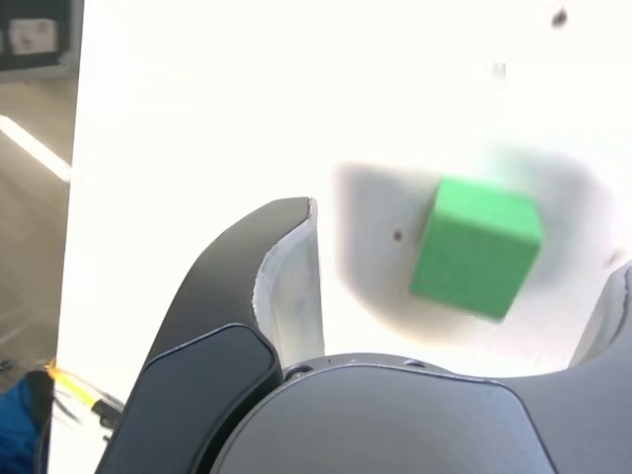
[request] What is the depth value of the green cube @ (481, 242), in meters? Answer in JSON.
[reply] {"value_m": 0.147}
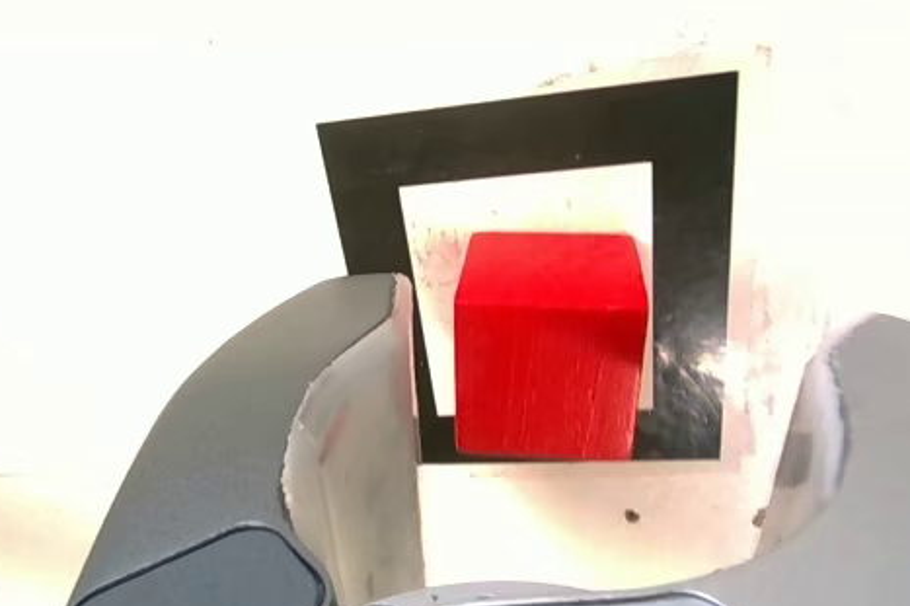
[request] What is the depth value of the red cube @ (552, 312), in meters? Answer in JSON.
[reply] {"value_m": 0.157}
